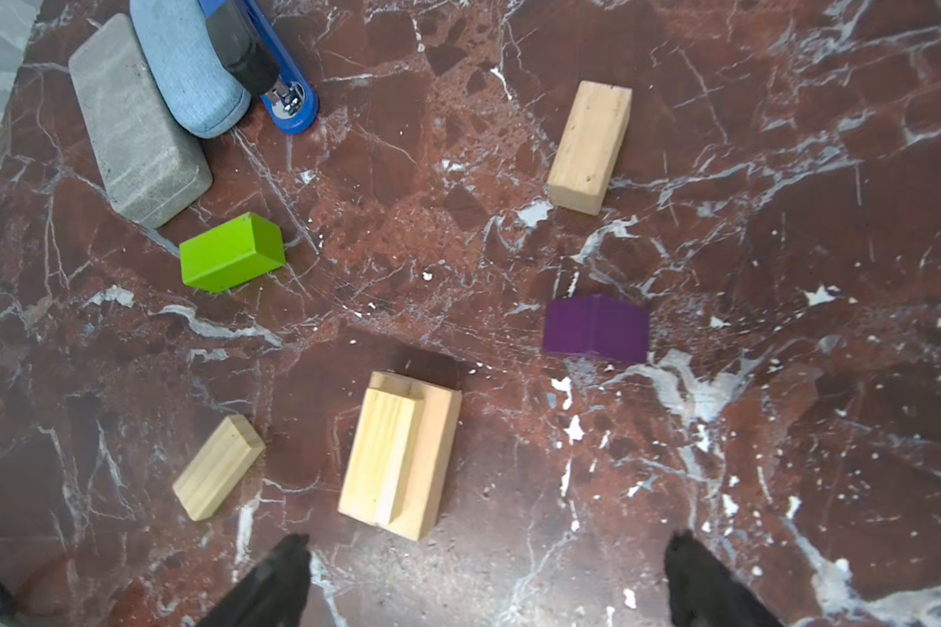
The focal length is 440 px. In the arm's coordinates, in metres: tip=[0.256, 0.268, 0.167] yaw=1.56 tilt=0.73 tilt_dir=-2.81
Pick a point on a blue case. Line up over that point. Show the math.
Blue case: at (185, 48)
Spot straight below the gripper: (559, 462)
Gap right in the picture ≈ -0.259 m
Gap up in the picture ≈ 0.276 m
Picture right, in the arm's axes = (cos(yaw), sin(yaw)) = (cos(1.56), sin(1.56)) = (0.011, 1.000)
Picture up, in the arm's axes = (-sin(yaw), cos(yaw)) = (-1.000, 0.011)
Move = gap right * picture right + gap up * picture up = -0.259 * (0.011, 1.000) + 0.276 * (-1.000, 0.011) = (-0.279, -0.256) m
Target = tip + move = (0.256, 0.268) + (-0.279, -0.256) = (-0.023, 0.012) m
Distance to move = sqrt((-0.279)^2 + (-0.256)^2) = 0.379 m
Lined up already (within 0.02 m)? 0.379 >= 0.02, so no
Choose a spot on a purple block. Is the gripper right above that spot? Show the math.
Purple block: at (596, 327)
Spot straight below the gripper: (559, 462)
Gap right in the picture ≈ 0.025 m
Gap up in the picture ≈ 0.066 m
Picture right, in the arm's axes = (cos(yaw), sin(yaw)) = (cos(1.56), sin(1.56)) = (0.011, 1.000)
Picture up, in the arm's axes = (-sin(yaw), cos(yaw)) = (-1.000, 0.011)
Move = gap right * picture right + gap up * picture up = 0.025 * (0.011, 1.000) + 0.066 * (-1.000, 0.011) = (-0.066, 0.026) m
Target = tip + move = (0.256, 0.268) + (-0.066, 0.026) = (0.190, 0.294) m
Distance to move = sqrt((-0.066)^2 + 0.026^2) = 0.071 m
Lined up (within 0.02 m)? 0.071 >= 0.02, so no
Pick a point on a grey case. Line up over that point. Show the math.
Grey case: at (138, 120)
Spot straight below the gripper: (559, 462)
Gap right in the picture ≈ -0.300 m
Gap up in the picture ≈ 0.229 m
Picture right, in the arm's axes = (cos(yaw), sin(yaw)) = (cos(1.56), sin(1.56)) = (0.011, 1.000)
Picture up, in the arm's axes = (-sin(yaw), cos(yaw)) = (-1.000, 0.011)
Move = gap right * picture right + gap up * picture up = -0.300 * (0.011, 1.000) + 0.229 * (-1.000, 0.011) = (-0.232, -0.297) m
Target = tip + move = (0.256, 0.268) + (-0.232, -0.297) = (0.024, -0.029) m
Distance to move = sqrt((-0.232)^2 + (-0.297)^2) = 0.377 m
Lined up already (within 0.02 m)? 0.377 >= 0.02, so no
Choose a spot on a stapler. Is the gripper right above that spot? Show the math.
Stapler: at (258, 51)
Spot straight below the gripper: (559, 462)
Gap right in the picture ≈ -0.176 m
Gap up in the picture ≈ 0.241 m
Picture right, in the arm's axes = (cos(yaw), sin(yaw)) = (cos(1.56), sin(1.56)) = (0.011, 1.000)
Picture up, in the arm's axes = (-sin(yaw), cos(yaw)) = (-1.000, 0.011)
Move = gap right * picture right + gap up * picture up = -0.176 * (0.011, 1.000) + 0.241 * (-1.000, 0.011) = (-0.243, -0.173) m
Target = tip + move = (0.256, 0.268) + (-0.243, -0.173) = (0.013, 0.095) m
Distance to move = sqrt((-0.243)^2 + (-0.173)^2) = 0.298 m
Lined up (within 0.02 m)? 0.298 >= 0.02, so no
